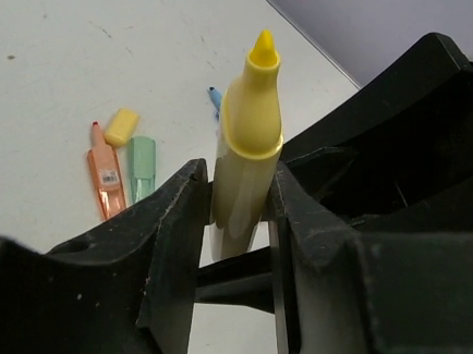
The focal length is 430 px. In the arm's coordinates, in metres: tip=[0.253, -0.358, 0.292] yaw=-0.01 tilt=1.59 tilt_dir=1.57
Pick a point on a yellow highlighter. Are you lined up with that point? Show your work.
Yellow highlighter: pixel (122, 125)
Spot straight below the gripper: (101, 342)
Error right in the picture ≈ -0.027 m (measured parallel to the ground, though from here the point appears right of the landing spot)
Error up in the picture ≈ 0.196 m
Picture right, in the arm's axes = (cos(yaw), sin(yaw)) = (cos(-0.01), sin(-0.01)) = (1.000, -0.010)
Picture up, in the arm's axes = (-sin(yaw), cos(yaw)) = (0.010, 1.000)
Move = error right * picture right + error up * picture up = -0.027 * (1.000, -0.010) + 0.196 * (0.010, 1.000) = (-0.025, 0.196) m
New position = tip + move = (0.253, -0.358) + (-0.025, 0.196) = (0.228, -0.162) m
Length of the move = sqrt((-0.025)^2 + 0.196^2) = 0.198 m
Lined up (within 0.02 m)? 0.198 >= 0.02, so no
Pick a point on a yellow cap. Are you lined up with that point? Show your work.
Yellow cap: pixel (265, 57)
Spot straight below the gripper: (101, 342)
Error right in the picture ≈ -0.019 m (measured parallel to the ground, though from here the point appears right of the landing spot)
Error up in the picture ≈ -0.014 m (measured parallel to the ground, though from here the point appears above the landing spot)
Picture right, in the arm's axes = (cos(yaw), sin(yaw)) = (cos(-0.01), sin(-0.01)) = (1.000, -0.010)
Picture up, in the arm's axes = (-sin(yaw), cos(yaw)) = (0.010, 1.000)
Move = error right * picture right + error up * picture up = -0.019 * (1.000, -0.010) + (-0.014) * (0.010, 1.000) = (-0.019, -0.014) m
New position = tip + move = (0.253, -0.358) + (-0.019, -0.014) = (0.234, -0.372) m
Length of the move = sqrt((-0.019)^2 + (-0.014)^2) = 0.024 m
Lined up (within 0.02 m)? 0.024 >= 0.02, so no
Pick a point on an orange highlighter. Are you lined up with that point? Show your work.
Orange highlighter: pixel (102, 161)
Spot straight below the gripper: (101, 342)
Error right in the picture ≈ -0.037 m
Error up in the picture ≈ 0.152 m
Picture right, in the arm's axes = (cos(yaw), sin(yaw)) = (cos(-0.01), sin(-0.01)) = (1.000, -0.010)
Picture up, in the arm's axes = (-sin(yaw), cos(yaw)) = (0.010, 1.000)
Move = error right * picture right + error up * picture up = -0.037 * (1.000, -0.010) + 0.152 * (0.010, 1.000) = (-0.035, 0.152) m
New position = tip + move = (0.253, -0.358) + (-0.035, 0.152) = (0.218, -0.206) m
Length of the move = sqrt((-0.035)^2 + 0.152^2) = 0.156 m
Lined up (within 0.02 m)? 0.156 >= 0.02, so no
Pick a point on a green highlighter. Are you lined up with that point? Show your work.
Green highlighter: pixel (142, 147)
Spot straight below the gripper: (101, 342)
Error right in the picture ≈ -0.003 m
Error up in the picture ≈ 0.179 m
Picture right, in the arm's axes = (cos(yaw), sin(yaw)) = (cos(-0.01), sin(-0.01)) = (1.000, -0.010)
Picture up, in the arm's axes = (-sin(yaw), cos(yaw)) = (0.010, 1.000)
Move = error right * picture right + error up * picture up = -0.003 * (1.000, -0.010) + 0.179 * (0.010, 1.000) = (-0.001, 0.179) m
New position = tip + move = (0.253, -0.358) + (-0.001, 0.179) = (0.252, -0.179) m
Length of the move = sqrt((-0.001)^2 + 0.179^2) = 0.179 m
Lined up (within 0.02 m)? 0.179 >= 0.02, so no
